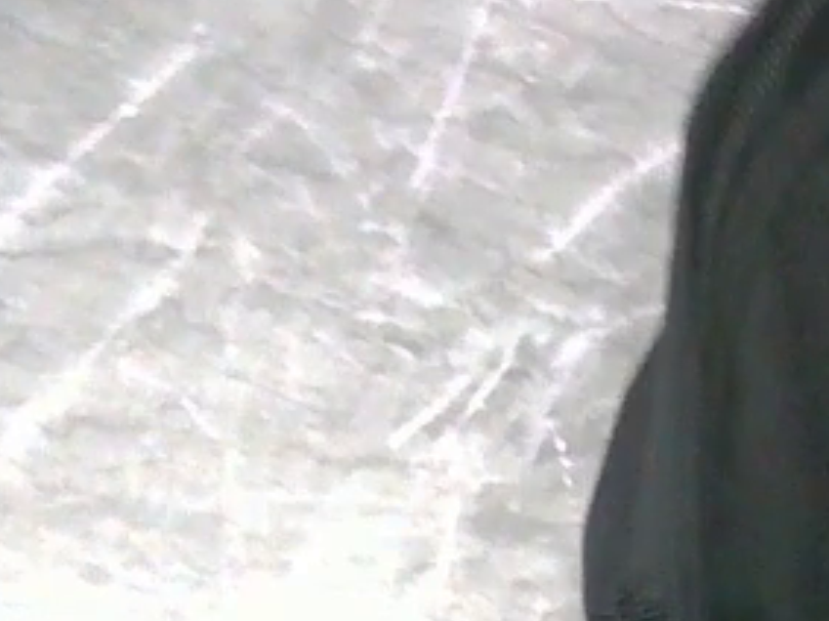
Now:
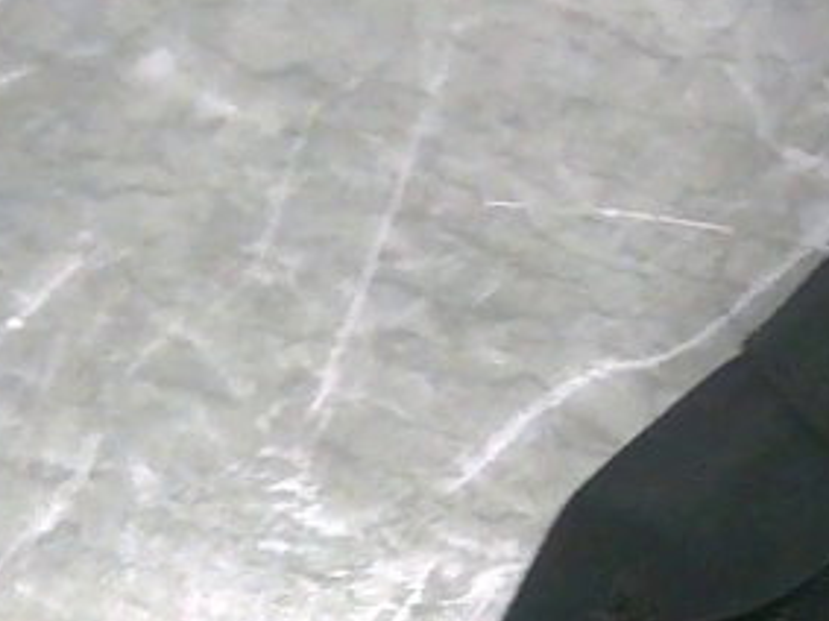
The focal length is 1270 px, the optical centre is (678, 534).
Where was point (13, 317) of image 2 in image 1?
[126, 104]
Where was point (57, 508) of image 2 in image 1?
[161, 285]
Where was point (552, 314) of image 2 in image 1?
[635, 96]
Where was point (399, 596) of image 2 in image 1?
[492, 362]
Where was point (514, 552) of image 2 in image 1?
[598, 317]
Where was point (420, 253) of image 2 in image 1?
[514, 41]
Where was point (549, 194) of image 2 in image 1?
out of view
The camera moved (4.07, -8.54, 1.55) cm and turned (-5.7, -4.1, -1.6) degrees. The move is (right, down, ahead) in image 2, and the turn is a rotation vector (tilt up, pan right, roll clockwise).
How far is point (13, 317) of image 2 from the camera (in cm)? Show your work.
Same point in image 1: (126, 104)
Lens distortion: small
Corrected for the turn = (126, 104) rotated by (5.7, 4.1, 1.6) degrees = (225, -42)
Parallax in y = -42 − 317 = -359 px
Pixels from centre = -42 − 534 = -576 px
Depth = (focal length × move down − pixels from centre × move ahead) ÷ parallax = (1270 × (-8.54) − (-576) × 1.55) ÷ (-359) = (-10845.8 − (-892.8)) ÷ (-359) = -9953 ÷ (-359) = 27.7 cm
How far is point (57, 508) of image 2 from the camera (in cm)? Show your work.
Same point in image 1: (161, 285)
Lens distortion: small
Corrected for the turn = (161, 285) rotated by (5.7, 4.1, 1.6) degrees = (262, 146)
Parallax in y = 146 − 508 = -362 px
Pixels from centre = 146 − 534 = -388 px
Depth = (focal length × move down − pixels from centre × move ahead) ÷ parallax = (1270 × (-8.54) − (-388) × 1.55) ÷ (-362) = (-10845.8 − (-601.4)) ÷ (-362) = -10244.4 ÷ (-362) = 28.3 cm
